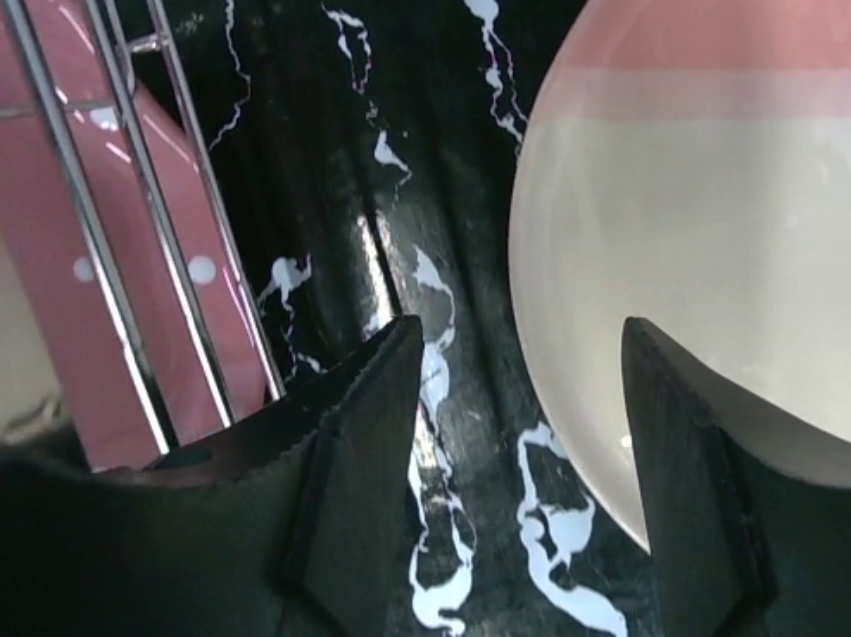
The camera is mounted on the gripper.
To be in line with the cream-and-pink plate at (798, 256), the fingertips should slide 3 inches right.
